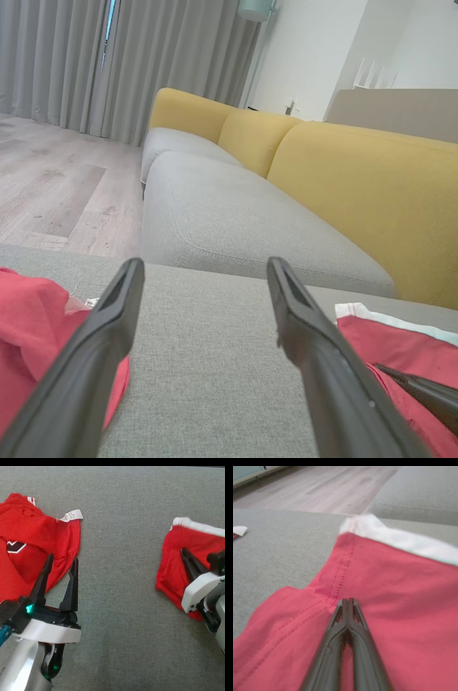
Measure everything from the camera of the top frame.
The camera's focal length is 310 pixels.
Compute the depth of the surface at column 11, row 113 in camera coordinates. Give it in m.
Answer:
2.96
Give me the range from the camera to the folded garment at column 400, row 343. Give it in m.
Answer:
0.30
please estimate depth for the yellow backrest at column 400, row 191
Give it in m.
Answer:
0.88
